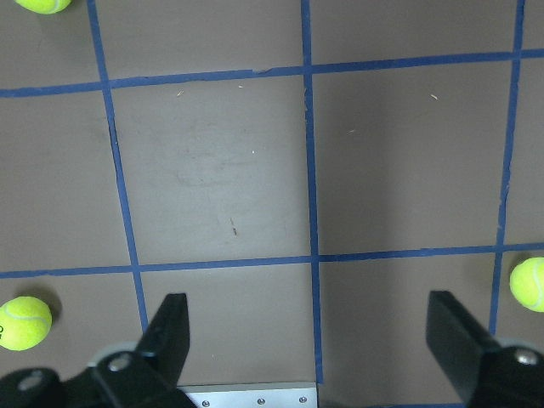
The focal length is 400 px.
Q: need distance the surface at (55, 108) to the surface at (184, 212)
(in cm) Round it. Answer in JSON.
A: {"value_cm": 20}
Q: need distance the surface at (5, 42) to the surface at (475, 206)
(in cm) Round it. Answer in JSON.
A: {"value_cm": 60}
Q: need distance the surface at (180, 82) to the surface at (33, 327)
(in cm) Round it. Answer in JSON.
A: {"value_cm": 36}
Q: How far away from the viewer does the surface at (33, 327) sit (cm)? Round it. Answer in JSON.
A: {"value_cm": 50}
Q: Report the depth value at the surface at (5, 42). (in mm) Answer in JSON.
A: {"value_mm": 459}
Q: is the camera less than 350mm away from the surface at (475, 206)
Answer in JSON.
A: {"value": false}
